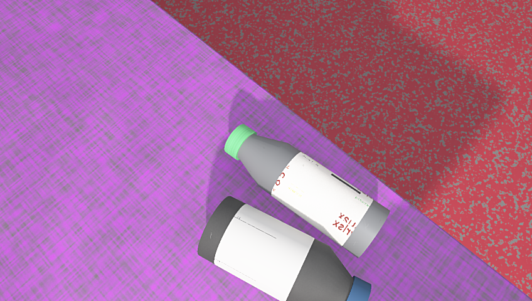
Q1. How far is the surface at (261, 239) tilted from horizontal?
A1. 7 degrees

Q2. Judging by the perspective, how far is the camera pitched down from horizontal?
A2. 67 degrees

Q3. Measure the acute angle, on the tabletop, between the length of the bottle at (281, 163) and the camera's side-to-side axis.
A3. 37 degrees

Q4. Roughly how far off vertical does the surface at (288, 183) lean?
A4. 60 degrees

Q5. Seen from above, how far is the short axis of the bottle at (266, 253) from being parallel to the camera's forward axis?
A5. 28 degrees

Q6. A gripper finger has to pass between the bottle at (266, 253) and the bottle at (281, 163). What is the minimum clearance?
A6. 0.7 centimetres

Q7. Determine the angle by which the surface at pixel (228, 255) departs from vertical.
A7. 50 degrees

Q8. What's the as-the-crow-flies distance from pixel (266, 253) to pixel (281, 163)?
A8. 7.2 centimetres

